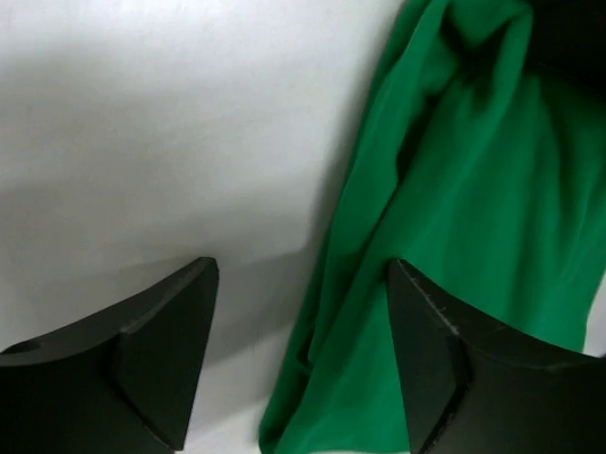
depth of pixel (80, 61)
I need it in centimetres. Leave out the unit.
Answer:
11
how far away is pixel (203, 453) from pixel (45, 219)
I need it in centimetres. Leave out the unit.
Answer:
12
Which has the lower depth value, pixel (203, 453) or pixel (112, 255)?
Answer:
pixel (112, 255)
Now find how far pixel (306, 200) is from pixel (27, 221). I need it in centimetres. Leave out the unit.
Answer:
8
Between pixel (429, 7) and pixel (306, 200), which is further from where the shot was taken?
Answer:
pixel (306, 200)
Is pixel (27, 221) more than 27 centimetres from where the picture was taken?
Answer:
No.
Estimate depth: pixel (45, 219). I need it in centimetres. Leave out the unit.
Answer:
12
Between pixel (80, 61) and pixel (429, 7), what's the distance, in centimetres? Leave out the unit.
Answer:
10
